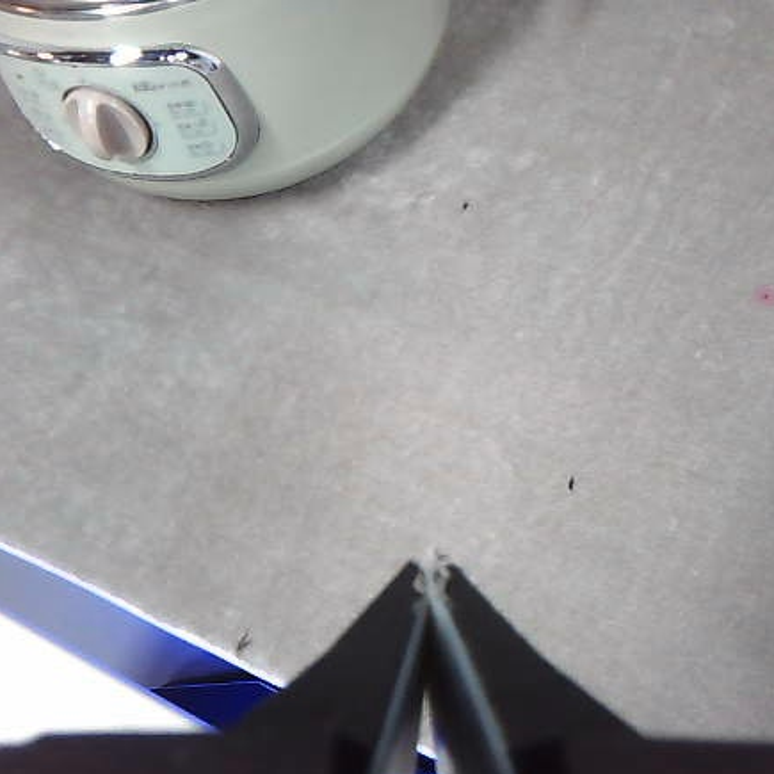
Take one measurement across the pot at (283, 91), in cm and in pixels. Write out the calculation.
Actual size ≈ 18.9 cm
Opposite edges: (13, 100), (408, 100)
Apparent size = 408 - 13 = 395 px
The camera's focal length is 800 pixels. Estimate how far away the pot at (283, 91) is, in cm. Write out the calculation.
Distance from the camera = focal length × actual size / apparent size = 800 × 18.9 / 395 = 38.3 cm
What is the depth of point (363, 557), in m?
0.359
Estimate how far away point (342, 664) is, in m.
0.093
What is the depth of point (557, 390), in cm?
37.8
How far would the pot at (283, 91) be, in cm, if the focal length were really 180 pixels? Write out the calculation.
Distance from the camera = focal length × actual size / apparent size = 180 × 18.9 / 395 = 8.6 cm
